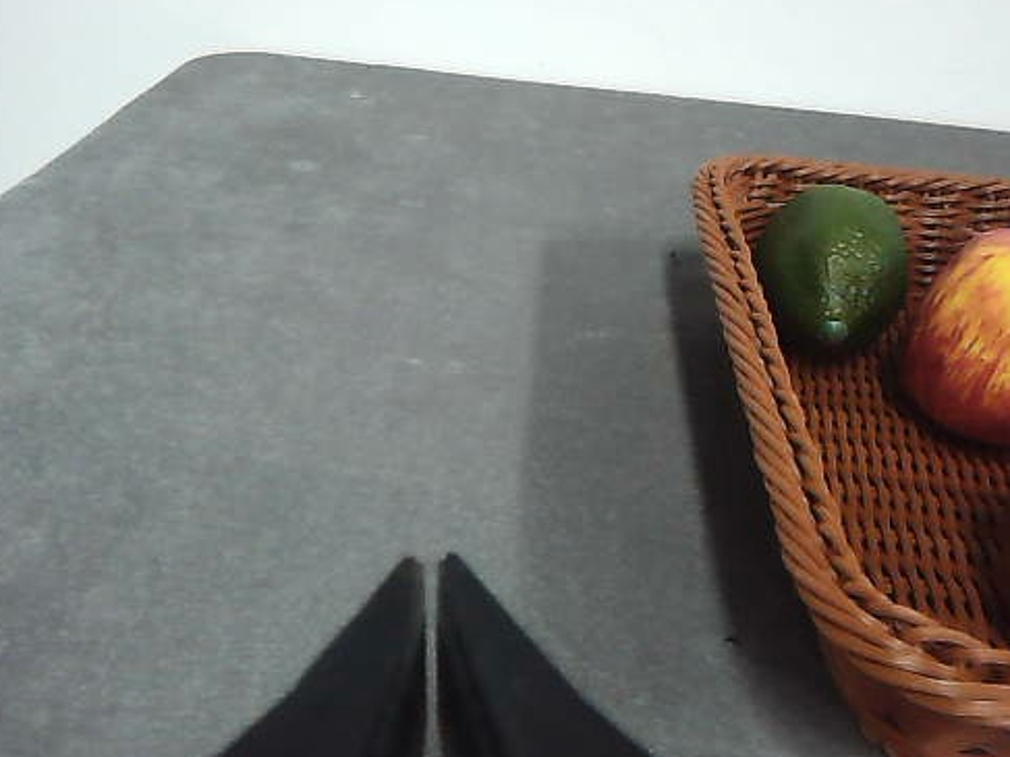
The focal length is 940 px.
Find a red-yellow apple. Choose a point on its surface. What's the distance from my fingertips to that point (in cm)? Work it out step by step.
Where the fingertips would meet: at (440, 584), depth ≈ 12.3 cm
Red-yellow apple: at (990, 368), depth ≈ 30.7 cm
Ahead = object depth − fingertip depth = 30.7 − 12.3 = 18.4 cm
Right of the fingertips ≈ 18.0 cm
Down from the fingertips ≈ -2.6 cm
Distance = √(ahead² + right² + down²) = √(18.4² + 18.0² + (-2.6)²) = 25.9 cm
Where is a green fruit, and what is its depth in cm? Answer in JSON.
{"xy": [828, 254], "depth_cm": 35.7}
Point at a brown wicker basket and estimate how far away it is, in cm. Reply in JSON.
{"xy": [884, 502], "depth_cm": 30.7}
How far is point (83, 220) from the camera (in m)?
0.456
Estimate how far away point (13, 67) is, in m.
0.729
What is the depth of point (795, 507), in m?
0.226
